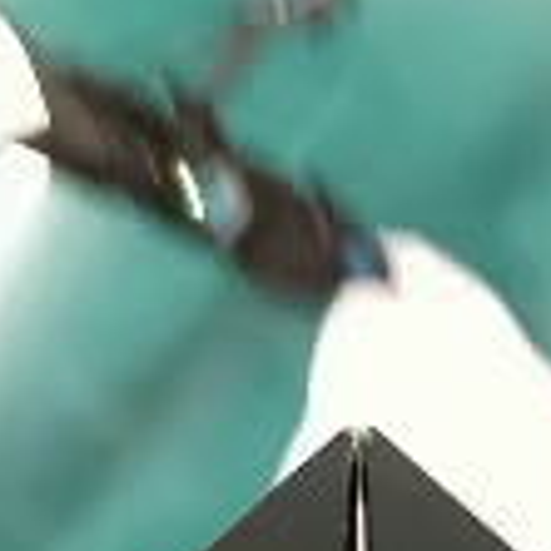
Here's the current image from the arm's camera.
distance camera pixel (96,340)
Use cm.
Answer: about 73.7 cm
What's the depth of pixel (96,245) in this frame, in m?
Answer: about 0.769 m
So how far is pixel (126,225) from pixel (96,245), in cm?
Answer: about 2.5 cm
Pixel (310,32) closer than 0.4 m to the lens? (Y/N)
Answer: N
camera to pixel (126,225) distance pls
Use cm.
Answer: about 76.5 cm
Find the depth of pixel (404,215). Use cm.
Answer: about 67.6 cm
